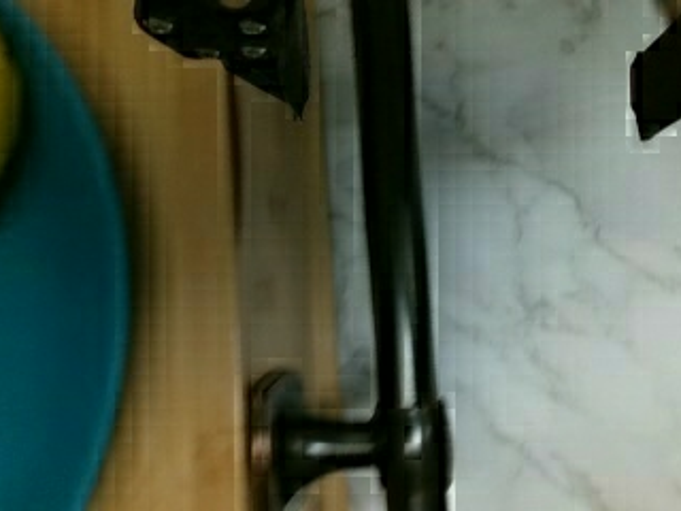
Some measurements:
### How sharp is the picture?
Blurry, with blocky compression artifacts

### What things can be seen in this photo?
A black metal bar with a round mount, a teal rounded object, a wooden surface, a pale veined marble-like surface and dark gripper parts.

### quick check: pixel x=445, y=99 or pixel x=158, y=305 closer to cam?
pixel x=158, y=305

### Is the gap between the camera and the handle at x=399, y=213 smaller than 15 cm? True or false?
false

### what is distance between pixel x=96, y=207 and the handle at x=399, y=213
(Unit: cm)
9.8 cm

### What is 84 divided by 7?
84 divided by 7 is 12.

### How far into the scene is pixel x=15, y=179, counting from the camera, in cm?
20.6 cm

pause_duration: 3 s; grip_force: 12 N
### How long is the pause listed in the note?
The pause is listed as 3 seconds.

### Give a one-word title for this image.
Handle

